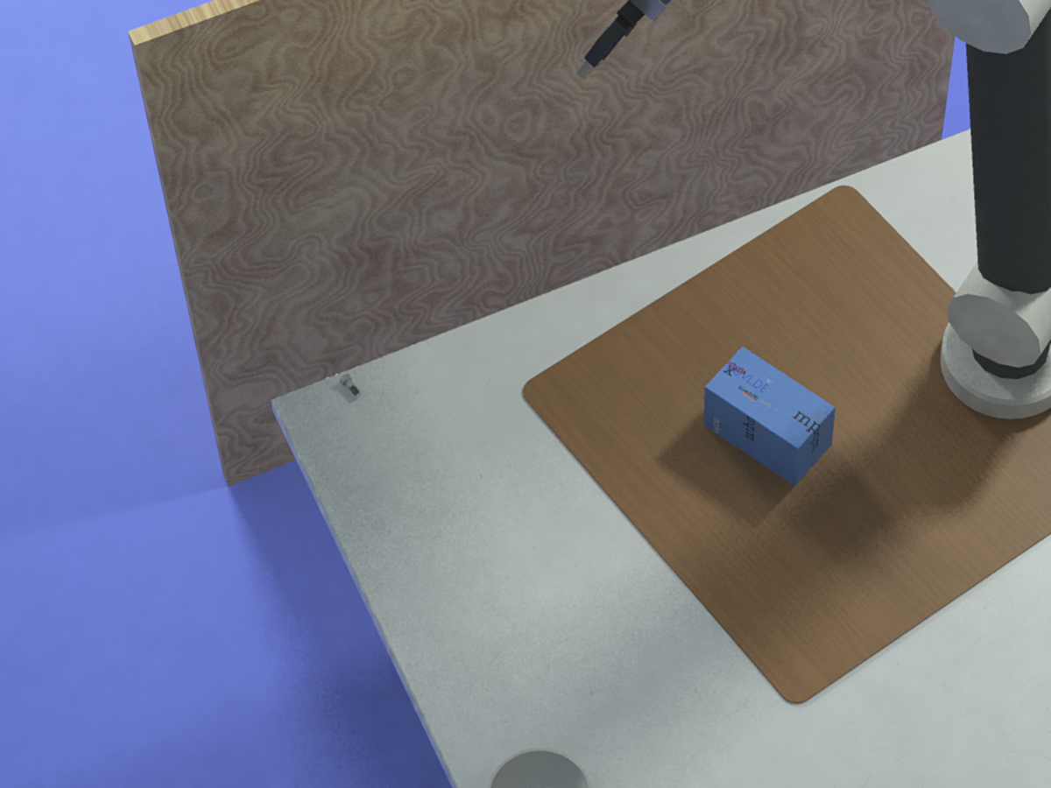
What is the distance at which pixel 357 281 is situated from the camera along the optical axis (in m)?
3.846

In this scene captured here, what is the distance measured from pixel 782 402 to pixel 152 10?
150.4cm

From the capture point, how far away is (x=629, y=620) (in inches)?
129.38

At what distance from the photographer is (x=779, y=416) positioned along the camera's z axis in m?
3.317

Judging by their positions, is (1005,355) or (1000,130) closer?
(1000,130)

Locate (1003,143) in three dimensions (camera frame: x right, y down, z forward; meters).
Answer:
(0.449, -0.236, 3.067)

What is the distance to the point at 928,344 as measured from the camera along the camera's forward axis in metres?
3.446

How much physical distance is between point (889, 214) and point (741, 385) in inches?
12.80

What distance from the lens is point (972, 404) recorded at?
11.130 ft

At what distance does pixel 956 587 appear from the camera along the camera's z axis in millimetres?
3292

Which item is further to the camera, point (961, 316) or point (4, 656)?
point (4, 656)

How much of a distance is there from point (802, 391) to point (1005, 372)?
0.217 meters

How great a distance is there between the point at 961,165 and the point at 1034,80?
572 millimetres

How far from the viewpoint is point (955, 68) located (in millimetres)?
4401

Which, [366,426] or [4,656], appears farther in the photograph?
[4,656]

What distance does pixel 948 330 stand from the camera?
3.413 metres

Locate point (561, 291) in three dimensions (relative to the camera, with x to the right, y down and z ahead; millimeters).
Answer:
(39, -110, 3499)
